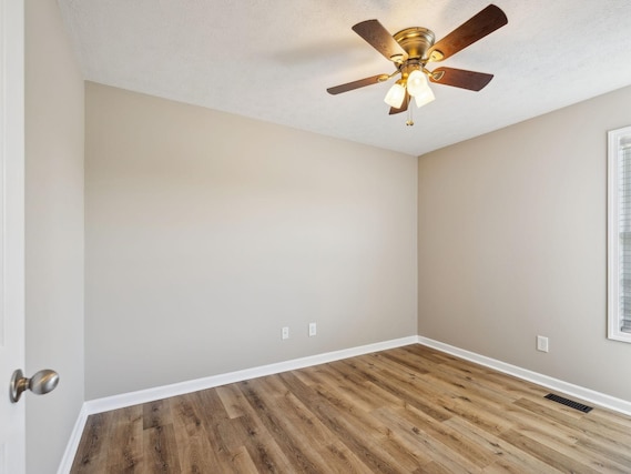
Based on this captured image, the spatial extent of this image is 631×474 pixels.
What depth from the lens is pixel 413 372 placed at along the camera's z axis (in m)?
3.09

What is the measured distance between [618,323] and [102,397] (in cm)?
398

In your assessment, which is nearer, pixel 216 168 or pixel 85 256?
pixel 85 256

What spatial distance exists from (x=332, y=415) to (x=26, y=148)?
2.35 metres

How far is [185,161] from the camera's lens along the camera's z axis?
2.74m

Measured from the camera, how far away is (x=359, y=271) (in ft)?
12.0

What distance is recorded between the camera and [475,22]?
4.55ft

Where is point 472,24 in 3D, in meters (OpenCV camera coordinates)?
(0.72, -0.97, 1.41)

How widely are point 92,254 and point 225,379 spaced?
4.93 feet

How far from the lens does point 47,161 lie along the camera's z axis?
1.51 m

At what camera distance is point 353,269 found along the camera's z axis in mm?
3620

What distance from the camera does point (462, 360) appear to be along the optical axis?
11.1 ft

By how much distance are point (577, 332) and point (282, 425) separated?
8.25ft

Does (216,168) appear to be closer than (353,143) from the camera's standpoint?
Yes

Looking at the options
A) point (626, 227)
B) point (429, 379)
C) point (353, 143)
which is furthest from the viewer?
point (353, 143)

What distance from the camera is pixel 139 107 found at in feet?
8.49

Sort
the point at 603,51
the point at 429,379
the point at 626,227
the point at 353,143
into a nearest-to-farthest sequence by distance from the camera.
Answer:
the point at 603,51 → the point at 626,227 → the point at 429,379 → the point at 353,143

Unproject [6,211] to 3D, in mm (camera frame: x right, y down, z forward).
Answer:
(-681, -56, 727)

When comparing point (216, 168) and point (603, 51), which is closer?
point (603, 51)

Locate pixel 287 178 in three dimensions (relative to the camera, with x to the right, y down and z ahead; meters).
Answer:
(-0.28, -0.60, 3.22)

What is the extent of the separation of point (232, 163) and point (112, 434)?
2.22 metres

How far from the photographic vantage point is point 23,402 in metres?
0.82

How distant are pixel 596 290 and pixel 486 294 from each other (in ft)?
3.11
